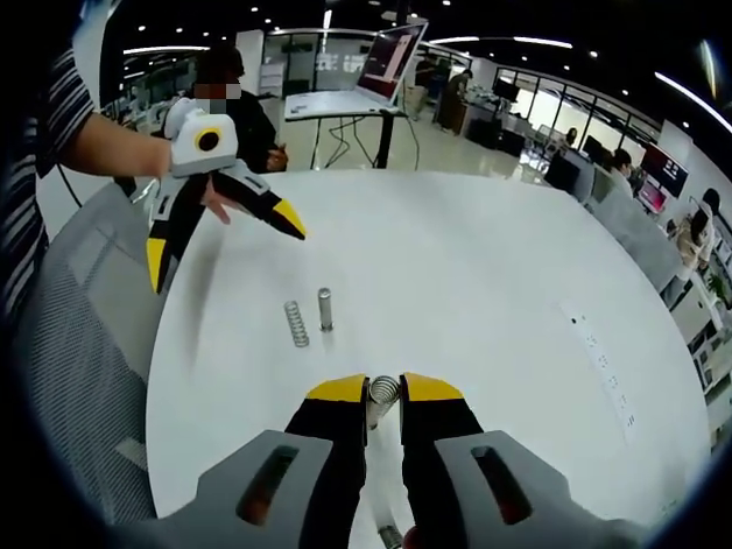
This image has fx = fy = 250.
1. What distance separates point column 532, row 85 from the camera?
about 325.8 centimeters
2. So how far away from us is point column 188, row 126 in this picture?
about 15.3 centimeters
3. Roughly how far is point column 526, row 104 from point column 558, row 267 in the actual scene?
about 576.8 centimeters
4. Depth estimate for point column 558, row 267, please.
about 37.9 centimeters
5. Work out how far point column 526, row 104 is from the camera's viewpoint.
about 355.6 centimeters
6. distance from camera to point column 191, row 314?
about 24.7 centimeters
7. Does point column 539, row 398 appear deeper in the image than point column 551, row 112?
no
